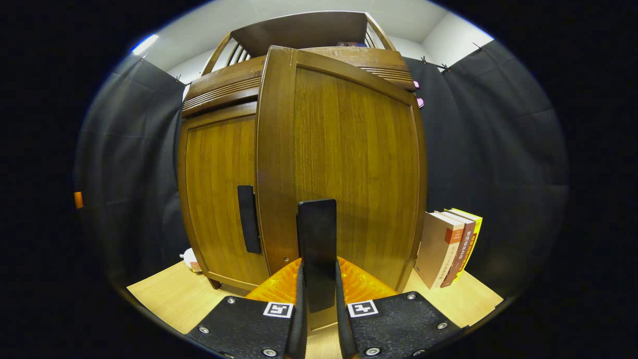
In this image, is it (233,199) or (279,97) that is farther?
(233,199)

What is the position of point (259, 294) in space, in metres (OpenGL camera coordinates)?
(-0.038, -0.084, -0.078)

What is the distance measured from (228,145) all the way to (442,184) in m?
1.052

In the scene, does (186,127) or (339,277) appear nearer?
(339,277)

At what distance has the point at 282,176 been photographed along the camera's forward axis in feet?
0.528

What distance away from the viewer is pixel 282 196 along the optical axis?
0.161 meters

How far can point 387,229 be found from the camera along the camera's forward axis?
24.8cm

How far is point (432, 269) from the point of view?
0.395 metres

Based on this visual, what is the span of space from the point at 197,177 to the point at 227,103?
0.223m

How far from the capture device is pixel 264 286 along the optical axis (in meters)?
0.090

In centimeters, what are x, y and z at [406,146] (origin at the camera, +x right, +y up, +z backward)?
(15.5, 6.6, -26.1)

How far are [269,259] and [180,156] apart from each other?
1.350 ft

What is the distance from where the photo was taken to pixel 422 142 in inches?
11.07

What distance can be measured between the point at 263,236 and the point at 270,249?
0.018 m

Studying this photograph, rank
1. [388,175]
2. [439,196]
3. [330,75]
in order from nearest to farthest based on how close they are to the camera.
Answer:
[330,75] → [388,175] → [439,196]

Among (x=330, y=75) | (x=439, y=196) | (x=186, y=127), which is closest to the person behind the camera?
(x=330, y=75)

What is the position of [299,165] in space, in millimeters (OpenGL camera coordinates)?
(-20, 16, -171)

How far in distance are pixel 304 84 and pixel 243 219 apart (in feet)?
0.920

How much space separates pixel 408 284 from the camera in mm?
442

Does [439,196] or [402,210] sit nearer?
[402,210]

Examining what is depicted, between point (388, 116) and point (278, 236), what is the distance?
250mm

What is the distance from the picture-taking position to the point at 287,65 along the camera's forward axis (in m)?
0.151

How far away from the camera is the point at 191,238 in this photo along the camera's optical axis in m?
0.361
